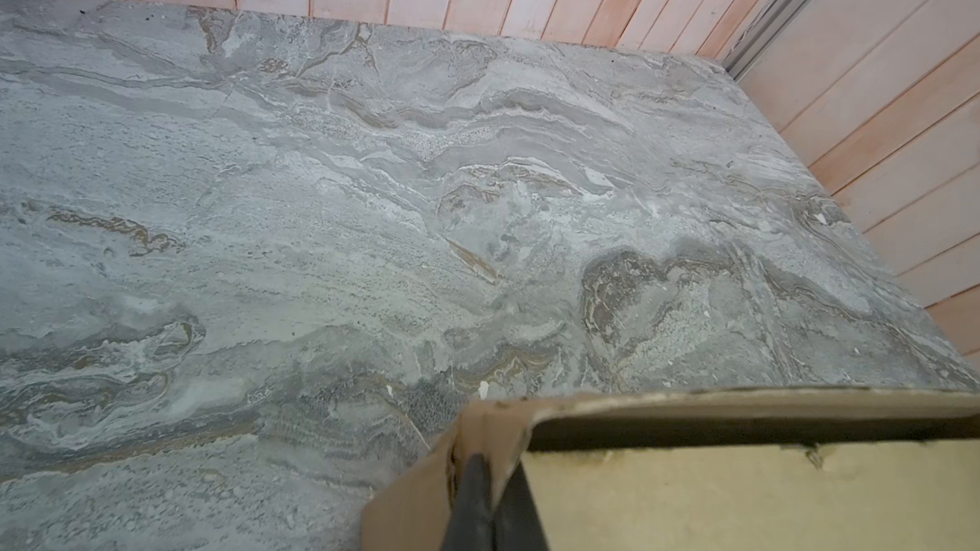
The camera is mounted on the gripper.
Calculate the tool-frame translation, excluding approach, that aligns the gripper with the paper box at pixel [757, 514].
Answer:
0.074 meters right, then 0.032 meters down
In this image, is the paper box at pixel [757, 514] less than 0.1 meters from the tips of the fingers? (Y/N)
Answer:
Y
